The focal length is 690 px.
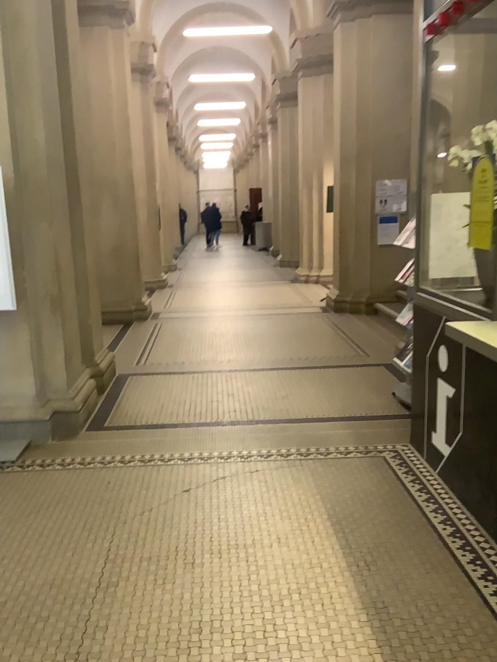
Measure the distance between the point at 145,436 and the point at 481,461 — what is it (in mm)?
2253

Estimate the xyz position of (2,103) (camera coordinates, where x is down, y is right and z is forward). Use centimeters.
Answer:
(-144, -156, 437)

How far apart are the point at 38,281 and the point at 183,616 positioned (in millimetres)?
2839

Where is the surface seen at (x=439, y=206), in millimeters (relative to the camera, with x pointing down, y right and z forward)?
(-734, 1129, 4149)

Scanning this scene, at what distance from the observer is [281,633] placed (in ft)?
8.11

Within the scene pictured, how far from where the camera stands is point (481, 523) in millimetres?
3222

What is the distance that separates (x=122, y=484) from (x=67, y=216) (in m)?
2.01

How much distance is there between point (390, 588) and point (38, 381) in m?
3.02

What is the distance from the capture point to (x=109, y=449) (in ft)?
14.5

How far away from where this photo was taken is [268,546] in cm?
314

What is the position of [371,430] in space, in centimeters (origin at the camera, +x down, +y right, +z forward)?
(67, 83, 467)

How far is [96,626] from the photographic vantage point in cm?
253

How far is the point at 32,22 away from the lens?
14.6 feet

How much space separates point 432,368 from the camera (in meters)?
3.93

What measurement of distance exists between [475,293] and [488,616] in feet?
5.84

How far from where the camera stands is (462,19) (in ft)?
11.1

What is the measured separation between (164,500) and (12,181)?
2.35 meters

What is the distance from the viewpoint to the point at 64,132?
185 inches
